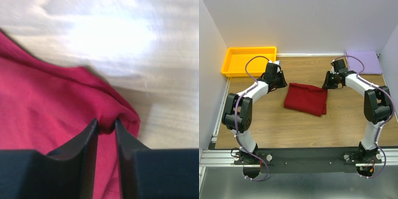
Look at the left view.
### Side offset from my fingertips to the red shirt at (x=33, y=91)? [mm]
89 left

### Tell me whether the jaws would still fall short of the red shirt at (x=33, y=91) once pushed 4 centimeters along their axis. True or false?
true

